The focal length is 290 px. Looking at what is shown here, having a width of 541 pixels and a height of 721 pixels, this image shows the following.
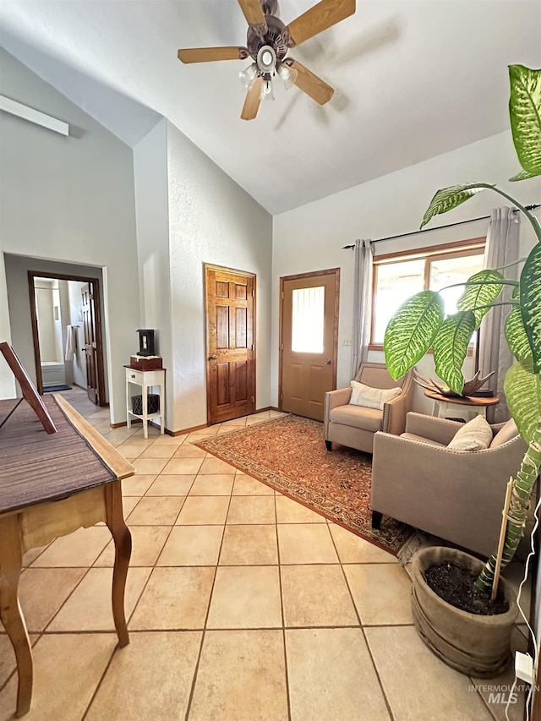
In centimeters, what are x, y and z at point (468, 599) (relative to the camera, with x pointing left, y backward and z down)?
(-75, -109, 91)

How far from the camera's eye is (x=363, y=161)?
10.1 ft

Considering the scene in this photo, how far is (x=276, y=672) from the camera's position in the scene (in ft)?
3.50

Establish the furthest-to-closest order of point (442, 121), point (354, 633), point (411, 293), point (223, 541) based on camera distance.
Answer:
point (411, 293) > point (442, 121) > point (223, 541) > point (354, 633)

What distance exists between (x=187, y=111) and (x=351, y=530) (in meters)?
3.99

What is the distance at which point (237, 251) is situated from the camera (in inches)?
153

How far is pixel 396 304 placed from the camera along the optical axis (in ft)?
11.1

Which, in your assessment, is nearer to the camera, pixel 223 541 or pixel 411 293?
pixel 223 541

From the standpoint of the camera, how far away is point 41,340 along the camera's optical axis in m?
6.86

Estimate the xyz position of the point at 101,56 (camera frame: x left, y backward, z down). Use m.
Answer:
(1.52, -2.58, -2.73)

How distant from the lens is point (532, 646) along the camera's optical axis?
108 centimetres

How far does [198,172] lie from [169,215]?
27.4 inches

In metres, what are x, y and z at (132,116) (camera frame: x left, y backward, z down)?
(1.50, -3.12, -2.66)

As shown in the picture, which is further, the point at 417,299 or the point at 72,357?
the point at 72,357

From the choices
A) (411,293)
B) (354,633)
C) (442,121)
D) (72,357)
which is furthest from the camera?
(72,357)

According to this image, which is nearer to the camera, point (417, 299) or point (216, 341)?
point (417, 299)

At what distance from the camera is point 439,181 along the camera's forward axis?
2852mm

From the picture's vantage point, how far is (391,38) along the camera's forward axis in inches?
79.2

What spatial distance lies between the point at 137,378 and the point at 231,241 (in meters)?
2.12

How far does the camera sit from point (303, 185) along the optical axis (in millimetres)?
3594

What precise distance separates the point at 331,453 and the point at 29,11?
4.71 m

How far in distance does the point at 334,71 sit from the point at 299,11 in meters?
0.43

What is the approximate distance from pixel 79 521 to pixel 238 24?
10.7ft
